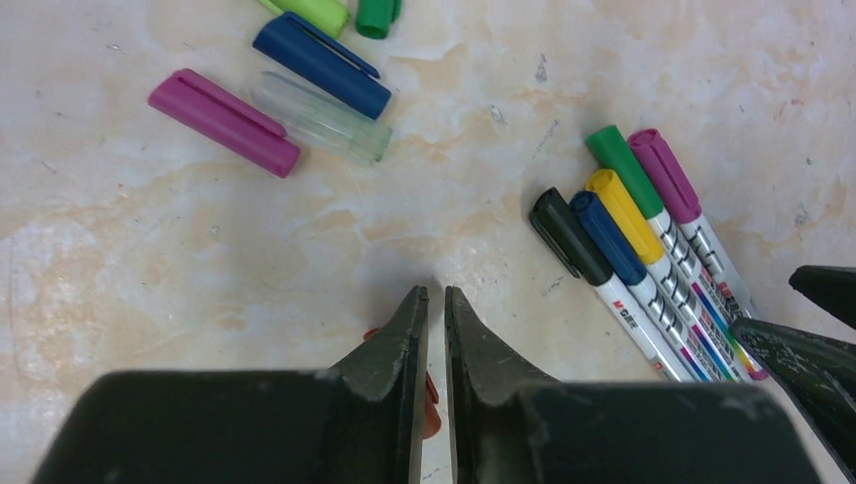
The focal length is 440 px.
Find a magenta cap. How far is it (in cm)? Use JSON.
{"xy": [649, 146], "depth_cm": 16.5}
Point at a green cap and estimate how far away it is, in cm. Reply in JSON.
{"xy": [608, 145], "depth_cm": 16.2}
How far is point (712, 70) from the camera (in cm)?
18.6
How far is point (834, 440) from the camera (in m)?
0.158
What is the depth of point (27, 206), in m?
0.118
